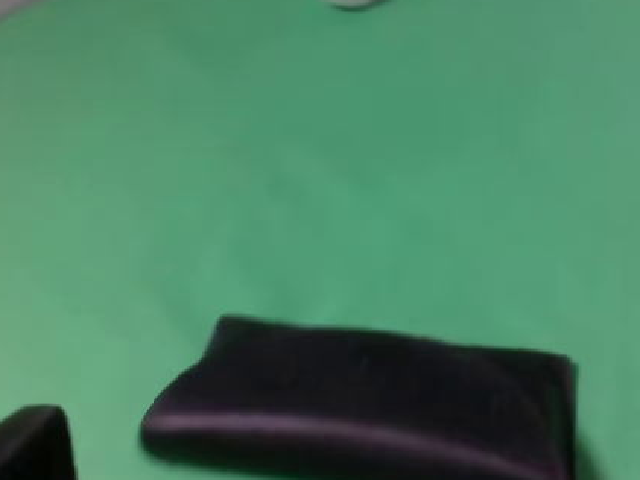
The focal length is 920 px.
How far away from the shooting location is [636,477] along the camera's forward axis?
1.136 ft

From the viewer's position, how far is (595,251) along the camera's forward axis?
401 millimetres

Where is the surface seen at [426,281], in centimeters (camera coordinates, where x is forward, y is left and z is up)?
(40.9, -4.7, -1.9)

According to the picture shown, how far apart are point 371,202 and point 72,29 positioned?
237mm

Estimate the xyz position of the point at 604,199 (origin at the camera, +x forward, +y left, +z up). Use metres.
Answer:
(0.415, -0.129, 0.018)

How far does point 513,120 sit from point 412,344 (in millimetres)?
145

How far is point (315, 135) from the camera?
0.469 metres

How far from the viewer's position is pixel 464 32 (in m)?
0.491

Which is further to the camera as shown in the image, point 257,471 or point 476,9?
point 476,9

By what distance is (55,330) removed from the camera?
0.431 m

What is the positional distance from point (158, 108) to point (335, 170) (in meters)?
0.111

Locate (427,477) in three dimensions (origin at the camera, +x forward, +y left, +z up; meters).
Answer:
(0.337, -0.039, -0.087)

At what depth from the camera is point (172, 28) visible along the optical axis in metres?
0.543

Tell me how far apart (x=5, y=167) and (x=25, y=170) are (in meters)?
0.012

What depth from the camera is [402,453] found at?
0.337 m

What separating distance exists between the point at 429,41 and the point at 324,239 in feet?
0.439

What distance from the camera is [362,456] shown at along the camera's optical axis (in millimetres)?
343

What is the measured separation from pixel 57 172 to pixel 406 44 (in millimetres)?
195

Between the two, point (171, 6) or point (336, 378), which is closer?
point (336, 378)

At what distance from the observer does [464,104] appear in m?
0.461
